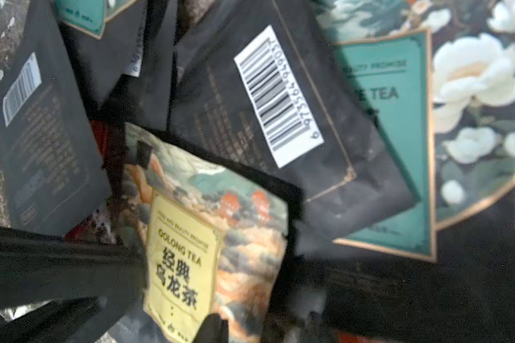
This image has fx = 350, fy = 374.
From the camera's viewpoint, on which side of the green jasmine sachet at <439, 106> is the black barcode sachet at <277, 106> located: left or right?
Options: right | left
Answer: left
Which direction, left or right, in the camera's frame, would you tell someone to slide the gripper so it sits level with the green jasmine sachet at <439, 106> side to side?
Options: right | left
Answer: right
